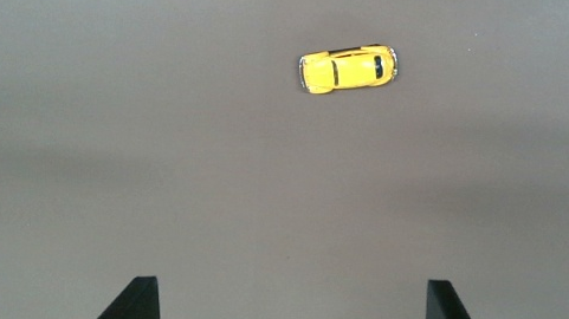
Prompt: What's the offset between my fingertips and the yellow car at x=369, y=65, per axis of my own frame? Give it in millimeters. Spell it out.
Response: Right: sixty-two millimetres, then up: eighty-three millimetres, then forward: three hundred sixty-four millimetres

